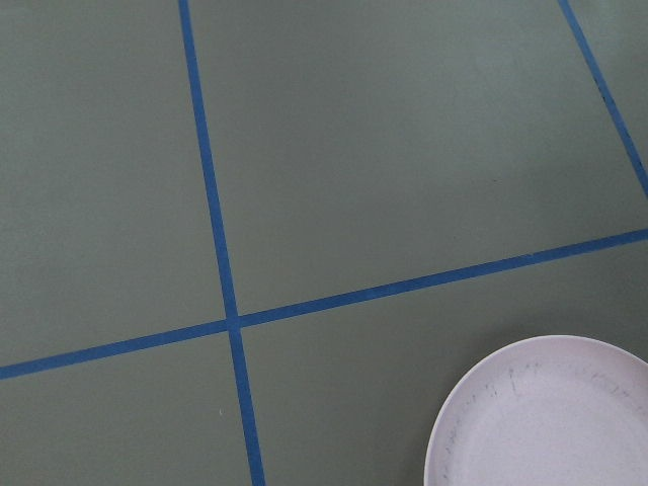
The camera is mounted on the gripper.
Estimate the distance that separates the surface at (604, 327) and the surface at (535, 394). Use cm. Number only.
9.0
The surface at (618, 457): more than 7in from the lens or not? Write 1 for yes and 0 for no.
1
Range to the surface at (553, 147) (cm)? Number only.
45.2
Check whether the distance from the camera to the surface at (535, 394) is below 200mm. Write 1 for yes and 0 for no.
0
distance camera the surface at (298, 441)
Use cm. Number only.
37.0
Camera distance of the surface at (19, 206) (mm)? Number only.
420
